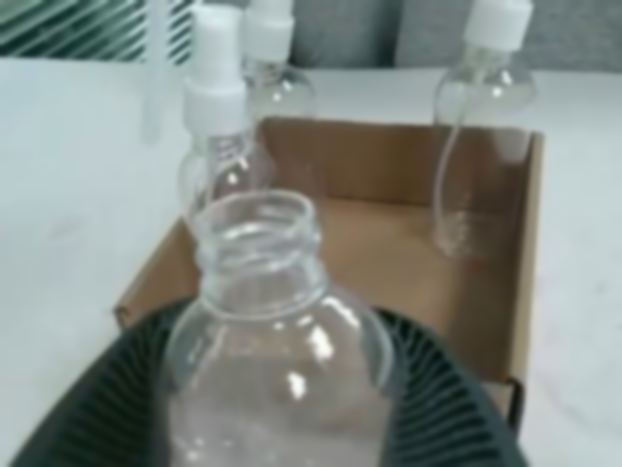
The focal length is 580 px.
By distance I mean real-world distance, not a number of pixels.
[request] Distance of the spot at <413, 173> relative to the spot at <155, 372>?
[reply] about 10.5 inches
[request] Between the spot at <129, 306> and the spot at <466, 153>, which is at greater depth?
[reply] the spot at <466, 153>
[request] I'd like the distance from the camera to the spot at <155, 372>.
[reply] about 4.4 inches
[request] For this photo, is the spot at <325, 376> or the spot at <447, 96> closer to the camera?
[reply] the spot at <325, 376>
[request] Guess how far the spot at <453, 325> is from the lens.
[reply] about 11.6 inches
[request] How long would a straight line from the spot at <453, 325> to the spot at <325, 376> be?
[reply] about 7.9 inches
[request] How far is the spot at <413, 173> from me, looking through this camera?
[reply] about 13.9 inches
